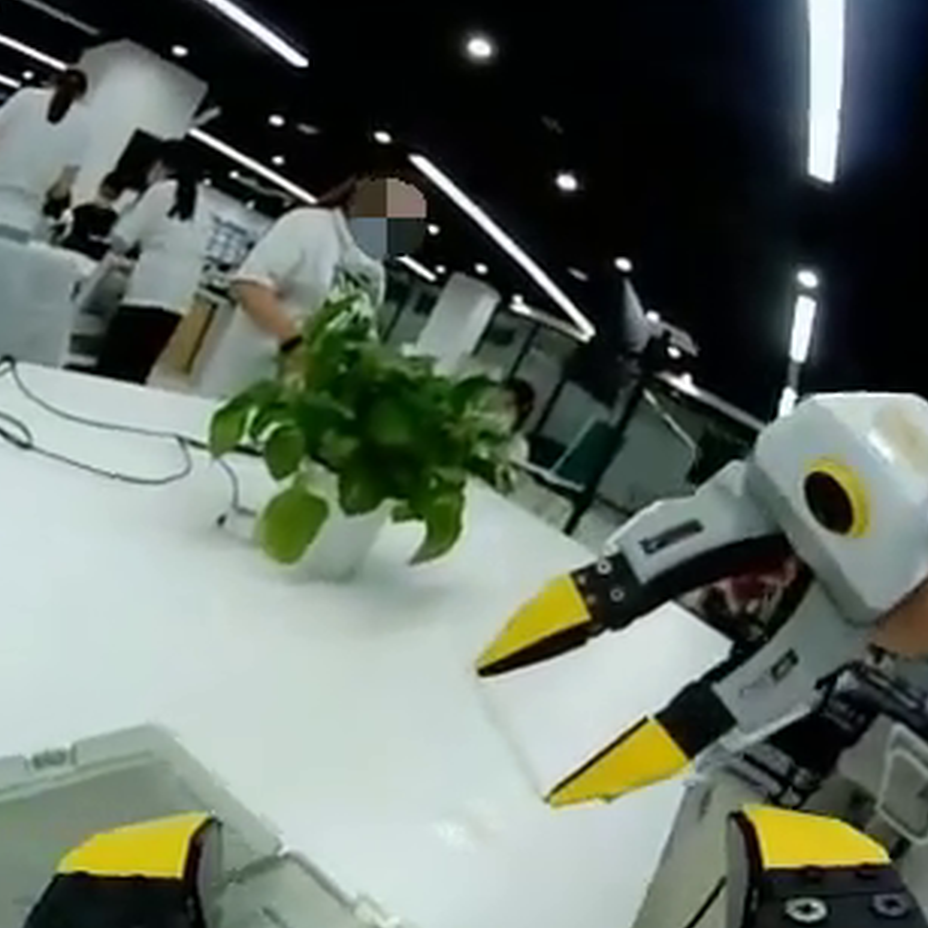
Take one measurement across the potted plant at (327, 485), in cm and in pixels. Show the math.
True span ≈ 27.6 cm
Opposite edges: (264, 547), (442, 374)
Span in pixels = √((442 − 264)² + (547 − 374)²) = 248 px
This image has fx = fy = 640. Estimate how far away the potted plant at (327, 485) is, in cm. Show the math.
Distance = focal length × true span / span in pixels = 640 × 27.6 / 248 = 71.2 cm
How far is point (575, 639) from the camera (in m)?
0.228
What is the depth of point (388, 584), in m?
0.841
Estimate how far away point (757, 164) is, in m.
2.822
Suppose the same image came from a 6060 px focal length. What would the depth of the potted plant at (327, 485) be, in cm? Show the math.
Distance = focal length × true span / span in pixels = 6060 × 27.6 / 248 = 674.4 cm
